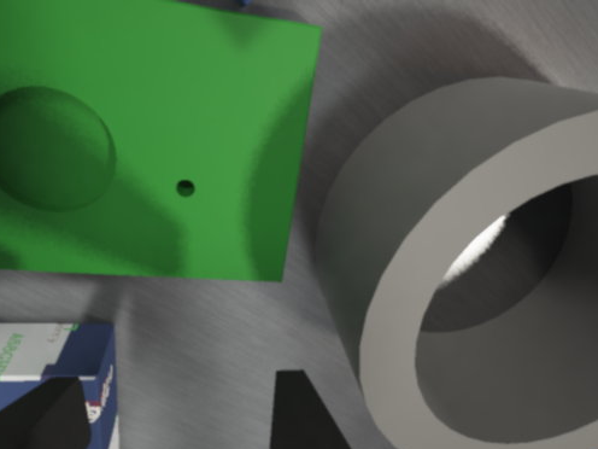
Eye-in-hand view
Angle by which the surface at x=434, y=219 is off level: 0 deg
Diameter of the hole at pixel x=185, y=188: 5 millimeters
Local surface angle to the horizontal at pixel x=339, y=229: 90 deg
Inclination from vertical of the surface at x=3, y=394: 90 deg
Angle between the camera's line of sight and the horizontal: 64 deg
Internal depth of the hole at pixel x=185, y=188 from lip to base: 7 millimeters
